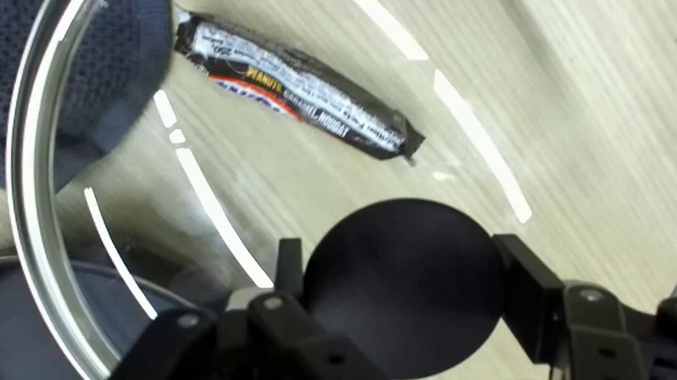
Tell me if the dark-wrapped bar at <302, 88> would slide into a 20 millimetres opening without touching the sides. No
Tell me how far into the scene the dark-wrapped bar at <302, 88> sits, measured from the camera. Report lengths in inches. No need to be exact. ~11 inches
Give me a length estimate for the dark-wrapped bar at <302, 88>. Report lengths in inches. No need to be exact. ~5 inches
